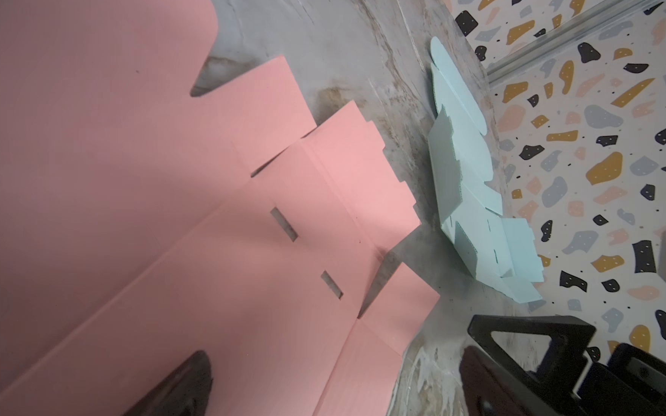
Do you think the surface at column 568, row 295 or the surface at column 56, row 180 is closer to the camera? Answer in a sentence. It looks like the surface at column 56, row 180 is nearer.
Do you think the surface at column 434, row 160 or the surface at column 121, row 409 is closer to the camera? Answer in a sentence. It looks like the surface at column 121, row 409 is nearer.
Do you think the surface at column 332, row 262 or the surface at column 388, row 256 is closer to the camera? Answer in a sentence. It looks like the surface at column 332, row 262 is nearer.
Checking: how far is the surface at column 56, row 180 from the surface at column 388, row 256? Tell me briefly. 0.178 meters or so.
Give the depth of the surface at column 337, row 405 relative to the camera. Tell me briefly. Roughly 0.133 meters from the viewpoint.
